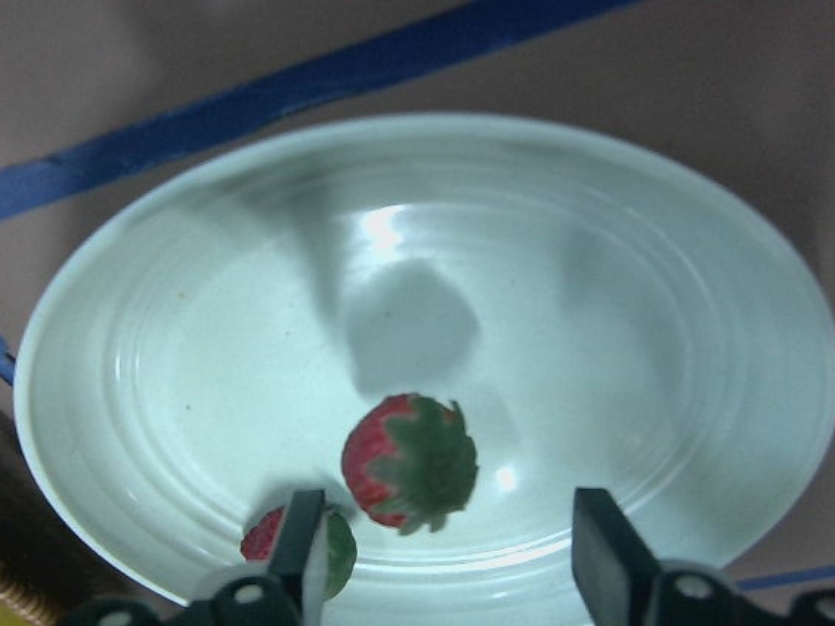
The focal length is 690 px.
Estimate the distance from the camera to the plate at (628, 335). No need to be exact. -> Depth: 17 cm.
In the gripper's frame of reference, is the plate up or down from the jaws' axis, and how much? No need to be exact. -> That's 4 cm up, gripper frame.
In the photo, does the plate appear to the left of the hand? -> no
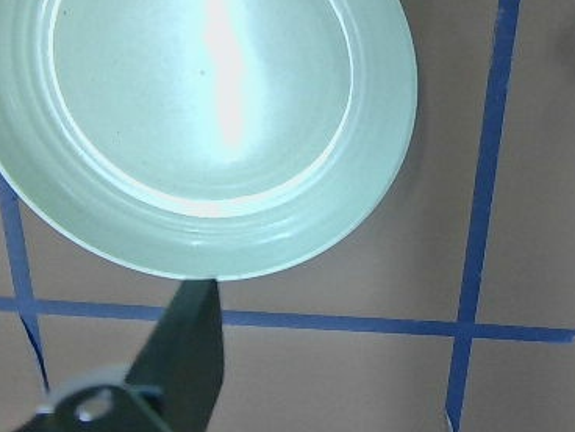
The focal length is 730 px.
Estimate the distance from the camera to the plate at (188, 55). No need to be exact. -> Depth: 33 cm.
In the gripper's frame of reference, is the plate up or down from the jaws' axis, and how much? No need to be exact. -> That's 3 cm up, gripper frame.
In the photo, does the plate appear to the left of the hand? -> yes
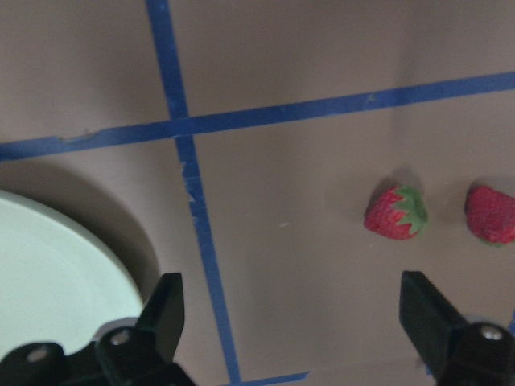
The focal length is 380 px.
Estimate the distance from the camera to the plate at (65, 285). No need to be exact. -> Depth: 23 cm.
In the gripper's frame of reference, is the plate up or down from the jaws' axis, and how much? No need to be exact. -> That's 3 cm down, gripper frame.
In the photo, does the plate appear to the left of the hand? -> yes
